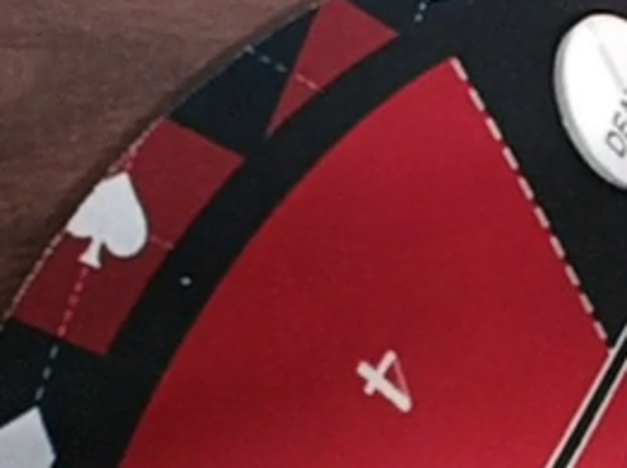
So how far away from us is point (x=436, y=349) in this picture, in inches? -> 6.2 inches.
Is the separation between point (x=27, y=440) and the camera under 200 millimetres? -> Yep.
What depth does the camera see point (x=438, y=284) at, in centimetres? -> 16.0 centimetres.
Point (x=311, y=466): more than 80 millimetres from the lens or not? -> Yep.
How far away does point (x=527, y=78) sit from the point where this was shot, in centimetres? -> 18.3 centimetres.
